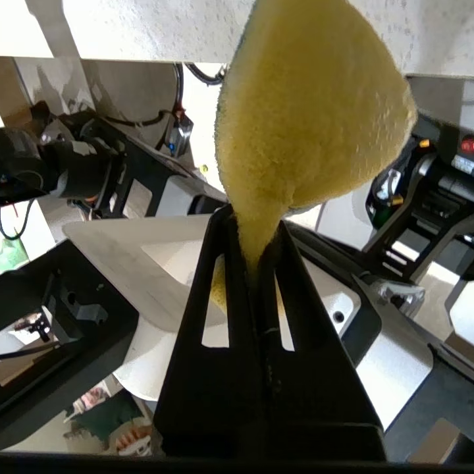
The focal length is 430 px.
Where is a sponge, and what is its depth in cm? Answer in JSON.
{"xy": [309, 105], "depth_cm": 10.5}
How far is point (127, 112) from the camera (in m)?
2.14
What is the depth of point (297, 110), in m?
0.10
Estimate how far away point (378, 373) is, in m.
0.40
